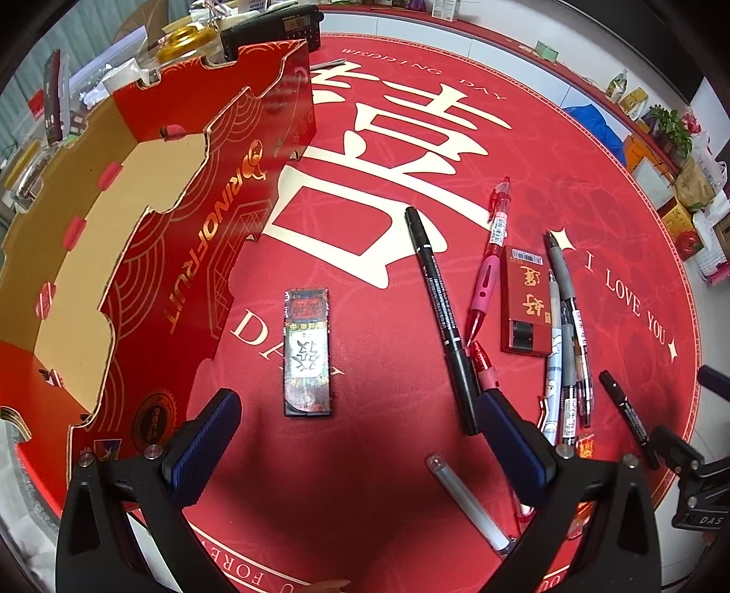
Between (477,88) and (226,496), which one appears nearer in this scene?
(226,496)

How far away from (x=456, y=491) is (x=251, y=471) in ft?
0.353

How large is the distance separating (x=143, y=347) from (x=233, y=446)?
7.4cm

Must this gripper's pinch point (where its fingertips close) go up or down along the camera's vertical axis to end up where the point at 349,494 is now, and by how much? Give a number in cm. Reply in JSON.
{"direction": "down", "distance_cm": 5.9}

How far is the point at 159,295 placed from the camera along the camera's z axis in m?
0.093

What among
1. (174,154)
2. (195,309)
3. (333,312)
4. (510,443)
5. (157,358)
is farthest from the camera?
(174,154)

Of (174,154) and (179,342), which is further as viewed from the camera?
(174,154)

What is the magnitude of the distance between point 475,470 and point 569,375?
0.266 feet

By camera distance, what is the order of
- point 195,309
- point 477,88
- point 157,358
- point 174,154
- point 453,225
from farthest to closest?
point 477,88, point 174,154, point 453,225, point 195,309, point 157,358

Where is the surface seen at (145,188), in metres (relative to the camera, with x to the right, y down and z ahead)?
(-0.198, -0.115, 0.186)

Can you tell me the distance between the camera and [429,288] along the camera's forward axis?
0.158 m

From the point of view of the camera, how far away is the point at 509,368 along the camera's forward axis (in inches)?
5.64

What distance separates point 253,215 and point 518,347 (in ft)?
0.563

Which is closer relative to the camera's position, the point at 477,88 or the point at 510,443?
the point at 510,443

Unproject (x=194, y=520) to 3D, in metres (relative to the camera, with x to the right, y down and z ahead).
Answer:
(-0.098, 0.124, 0.110)

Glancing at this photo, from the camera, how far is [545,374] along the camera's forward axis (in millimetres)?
142

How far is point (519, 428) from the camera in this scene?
7.5cm

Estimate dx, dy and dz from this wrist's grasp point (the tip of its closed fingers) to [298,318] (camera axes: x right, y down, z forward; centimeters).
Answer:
(-3.0, -3.1, 0.9)

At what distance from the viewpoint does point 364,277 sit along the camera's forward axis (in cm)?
16.0

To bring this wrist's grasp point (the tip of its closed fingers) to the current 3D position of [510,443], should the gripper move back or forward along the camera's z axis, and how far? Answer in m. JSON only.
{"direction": "back", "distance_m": 0.055}

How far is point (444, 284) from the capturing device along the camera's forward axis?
159 millimetres

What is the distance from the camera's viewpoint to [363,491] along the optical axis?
0.401 ft

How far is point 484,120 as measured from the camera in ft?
0.734

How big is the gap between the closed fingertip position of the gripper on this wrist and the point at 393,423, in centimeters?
2.9

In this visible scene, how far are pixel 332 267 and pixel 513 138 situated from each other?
0.787 ft

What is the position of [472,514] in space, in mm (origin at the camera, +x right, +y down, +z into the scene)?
(61, 108, 111)

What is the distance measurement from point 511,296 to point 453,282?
3.6cm
